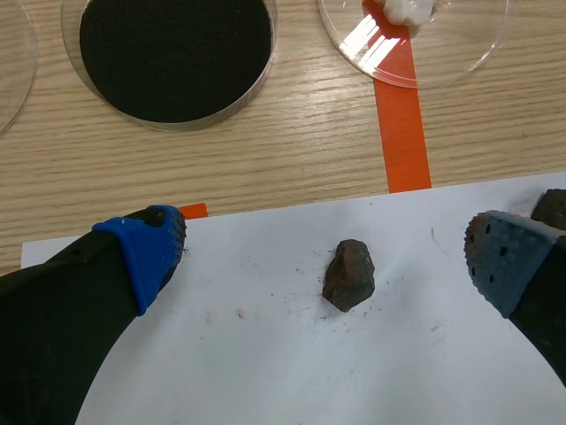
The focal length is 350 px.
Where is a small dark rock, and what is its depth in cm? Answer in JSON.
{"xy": [348, 275], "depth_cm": 13.5}
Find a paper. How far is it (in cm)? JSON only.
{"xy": [264, 355], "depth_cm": 15.3}
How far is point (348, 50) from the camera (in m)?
0.161
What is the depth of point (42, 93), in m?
0.153
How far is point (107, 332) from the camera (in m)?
0.083
